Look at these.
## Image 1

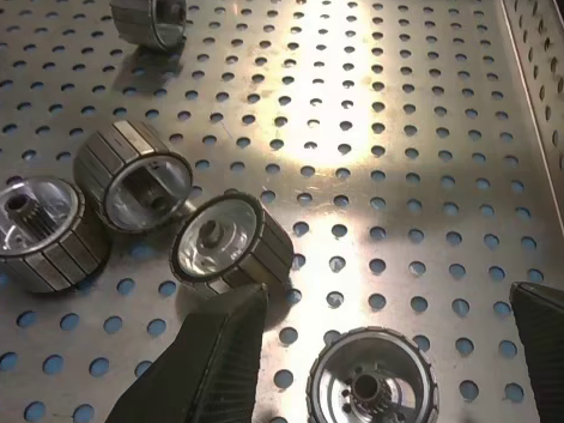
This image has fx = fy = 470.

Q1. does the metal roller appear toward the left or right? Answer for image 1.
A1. left

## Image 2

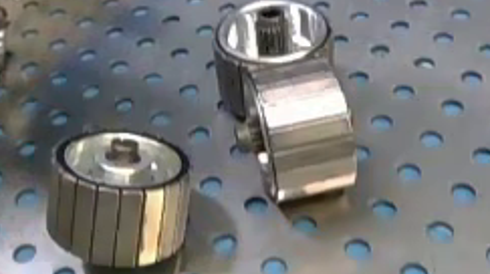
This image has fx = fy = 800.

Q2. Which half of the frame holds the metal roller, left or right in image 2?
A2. left

